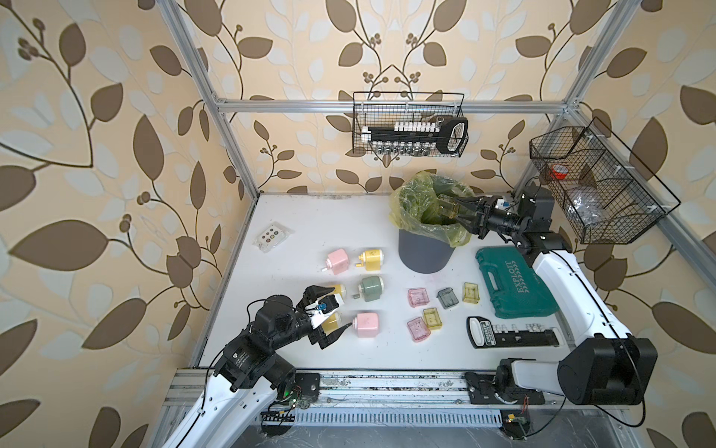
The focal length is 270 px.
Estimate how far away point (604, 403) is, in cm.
41.9
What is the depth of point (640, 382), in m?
0.408
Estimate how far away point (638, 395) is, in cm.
41.6
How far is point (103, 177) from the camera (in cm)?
56.9
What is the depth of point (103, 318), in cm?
57.0
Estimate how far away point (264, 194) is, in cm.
124.7
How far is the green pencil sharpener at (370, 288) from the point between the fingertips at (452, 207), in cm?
35.3
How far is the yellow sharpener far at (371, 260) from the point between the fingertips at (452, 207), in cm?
34.1
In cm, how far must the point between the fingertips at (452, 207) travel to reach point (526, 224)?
19.3
